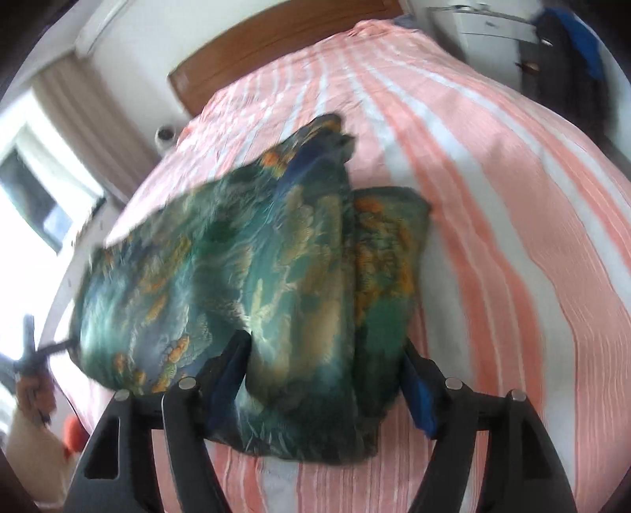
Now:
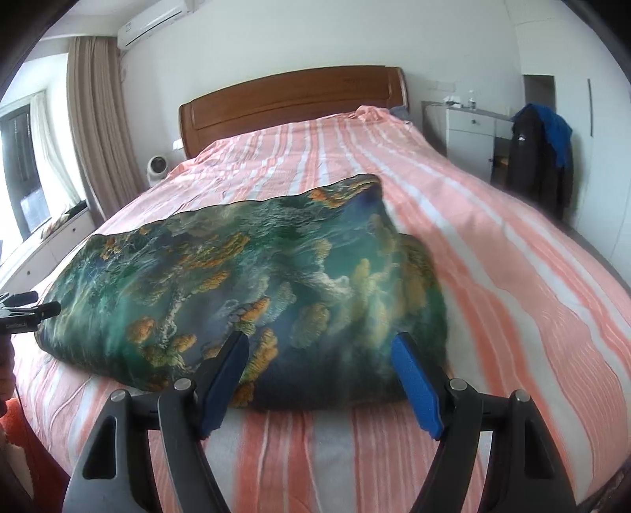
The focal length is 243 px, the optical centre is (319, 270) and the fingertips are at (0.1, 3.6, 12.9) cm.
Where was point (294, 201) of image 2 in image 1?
[246, 172]
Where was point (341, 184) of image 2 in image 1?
[296, 137]
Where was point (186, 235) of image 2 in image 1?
[151, 241]
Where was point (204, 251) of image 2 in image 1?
[155, 267]
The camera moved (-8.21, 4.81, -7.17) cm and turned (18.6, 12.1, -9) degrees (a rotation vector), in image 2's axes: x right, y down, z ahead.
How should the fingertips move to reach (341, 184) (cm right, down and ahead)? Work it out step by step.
In image 1: (296, 137)
Lens distortion: large, but it has little effect on this depth
Corrected for the turn = (296, 137) rotated by (-18.6, -12.1, 9) degrees = (262, 219)
Parallax in x = 262 - 341 = -79 px
Pixels from centre = 262 - 319 = -57 px
Depth = (focal length * move right - pixels from centre * move ahead) / parallax = (243 * (-8.21) - (-57) * (-7.17)) / (-79) = (-1995.03 - 408.69) / (-79) = -2403.72 / (-79) = 30.4 cm
Right of the camera ~ 2.9 cm
Down from the camera ~ -11.2 cm
Offset = (right, down, depth) - fingertips = (2.9, -11.2, 30.4) - (0.1, 3.6, 12.9) = (2.8, -14.8, 17.5) cm
Would the fingertips close on that exact spot? no
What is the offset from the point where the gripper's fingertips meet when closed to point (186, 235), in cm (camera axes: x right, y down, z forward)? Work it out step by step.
In image 1: (151, 241)
Lens distortion: too large to triangulate
Depth by eye ~ 25.6 cm
Right of the camera ~ -15.8 cm
Down from the camera ~ -4.1 cm
Offset = (right, down, depth) - fingertips = (-15.8, -4.1, 25.6) - (0.1, 3.6, 12.9) = (-15.9, -7.7, 12.7) cm
Would the fingertips close on that exact spot? no
